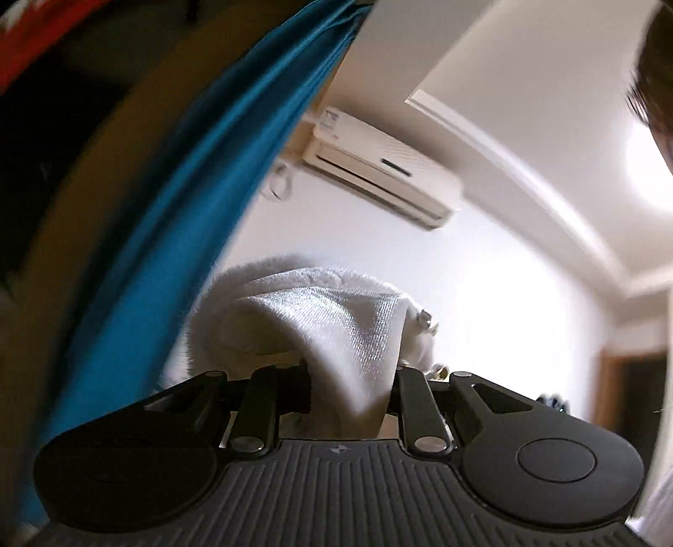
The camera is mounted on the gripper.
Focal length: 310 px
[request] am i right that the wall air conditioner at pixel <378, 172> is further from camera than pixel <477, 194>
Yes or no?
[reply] no
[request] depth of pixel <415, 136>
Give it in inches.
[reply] The camera is separated from pixel <415, 136> by 59.1 in.
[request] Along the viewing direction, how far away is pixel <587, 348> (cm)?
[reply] From the viewpoint of this photo, pixel <587, 348> is 189.3 cm away.
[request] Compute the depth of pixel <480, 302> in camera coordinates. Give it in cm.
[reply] From where the picture was taken, pixel <480, 302> is about 158.8 cm away.
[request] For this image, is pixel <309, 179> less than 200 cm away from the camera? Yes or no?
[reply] yes
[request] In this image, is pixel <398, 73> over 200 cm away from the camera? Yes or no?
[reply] no
